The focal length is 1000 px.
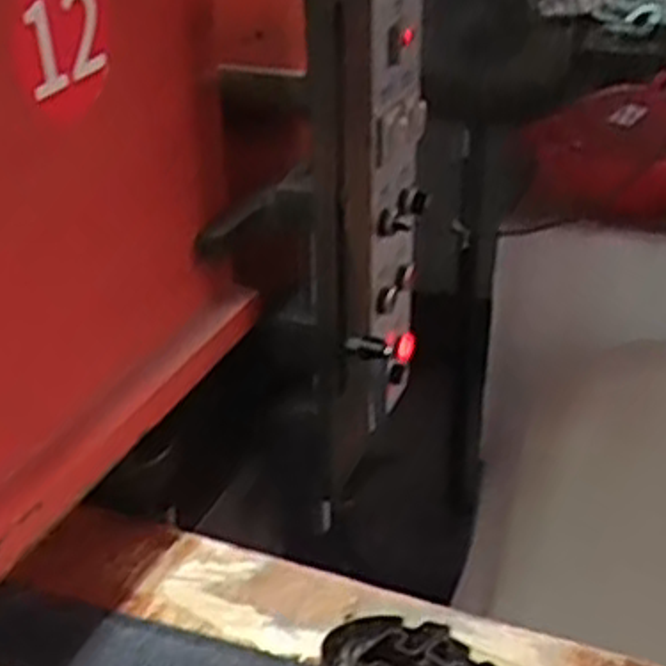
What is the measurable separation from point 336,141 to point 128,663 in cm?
49.3

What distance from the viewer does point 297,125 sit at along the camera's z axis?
95.4cm

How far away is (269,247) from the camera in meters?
0.915

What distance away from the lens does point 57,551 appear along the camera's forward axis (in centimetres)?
79.0

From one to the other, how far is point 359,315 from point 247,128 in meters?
0.219

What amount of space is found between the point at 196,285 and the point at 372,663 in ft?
1.229

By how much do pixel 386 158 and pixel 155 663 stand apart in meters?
0.551

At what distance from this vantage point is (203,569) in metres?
0.775

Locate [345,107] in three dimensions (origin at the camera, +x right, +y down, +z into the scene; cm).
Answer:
(1.1, -20.2, 90.4)

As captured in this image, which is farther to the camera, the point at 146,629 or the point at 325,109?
the point at 325,109

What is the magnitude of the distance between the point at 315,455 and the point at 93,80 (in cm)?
50.2

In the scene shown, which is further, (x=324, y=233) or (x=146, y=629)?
(x=324, y=233)

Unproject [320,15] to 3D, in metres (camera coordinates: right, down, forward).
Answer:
(-0.010, -0.266, 0.848)

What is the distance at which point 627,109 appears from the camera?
2.231m

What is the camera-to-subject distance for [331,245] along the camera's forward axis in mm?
909

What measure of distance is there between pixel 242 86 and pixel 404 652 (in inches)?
22.88

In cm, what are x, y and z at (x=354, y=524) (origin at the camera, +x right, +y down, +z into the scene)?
(4.6, 41.2, 212.4)

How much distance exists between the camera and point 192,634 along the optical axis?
0.706 meters

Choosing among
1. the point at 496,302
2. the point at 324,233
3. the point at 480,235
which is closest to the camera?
the point at 324,233

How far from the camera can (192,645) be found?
0.695m

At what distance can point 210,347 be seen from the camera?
2.898 ft

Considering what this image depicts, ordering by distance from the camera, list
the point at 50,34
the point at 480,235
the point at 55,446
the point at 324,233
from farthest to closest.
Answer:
the point at 480,235
the point at 324,233
the point at 55,446
the point at 50,34
